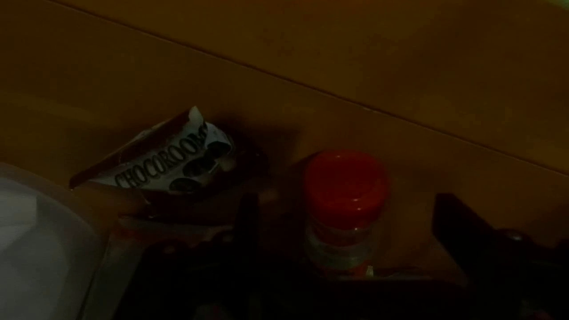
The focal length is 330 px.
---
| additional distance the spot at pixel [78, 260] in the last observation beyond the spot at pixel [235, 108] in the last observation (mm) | 68 |
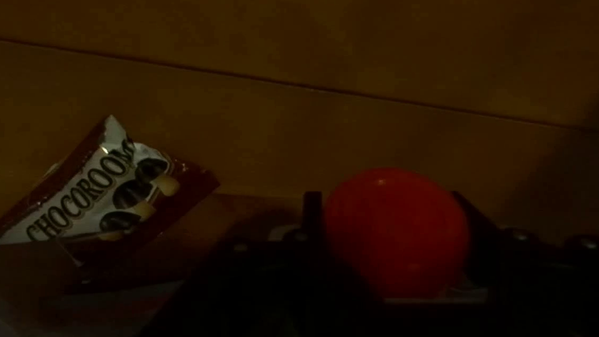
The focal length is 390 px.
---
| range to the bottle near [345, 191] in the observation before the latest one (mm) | 187 |
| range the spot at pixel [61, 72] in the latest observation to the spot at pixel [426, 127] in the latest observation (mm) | 202 |
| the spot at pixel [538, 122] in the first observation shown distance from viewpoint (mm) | 195 |
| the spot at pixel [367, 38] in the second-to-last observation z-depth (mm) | 167 |
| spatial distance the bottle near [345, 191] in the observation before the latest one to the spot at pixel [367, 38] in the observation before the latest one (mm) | 83 |
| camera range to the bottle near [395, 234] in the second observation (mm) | 131 |
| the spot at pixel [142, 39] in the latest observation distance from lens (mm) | 186 |
